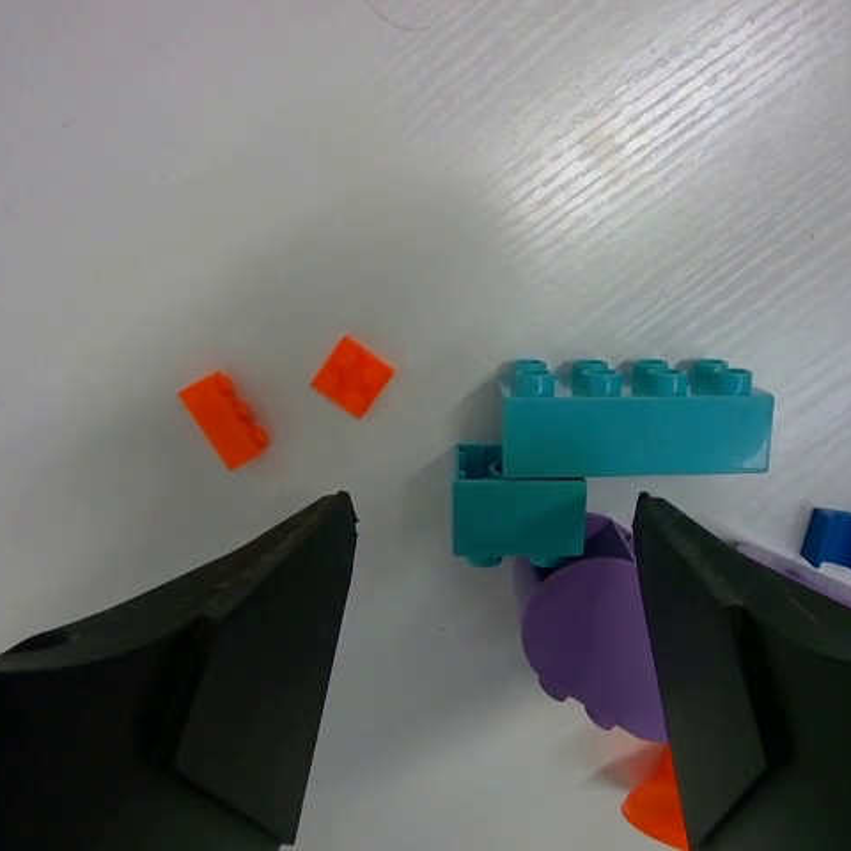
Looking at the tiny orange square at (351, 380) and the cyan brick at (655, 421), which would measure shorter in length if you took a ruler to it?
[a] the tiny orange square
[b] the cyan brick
a

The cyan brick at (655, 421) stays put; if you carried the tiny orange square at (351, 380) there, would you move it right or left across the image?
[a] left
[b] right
b

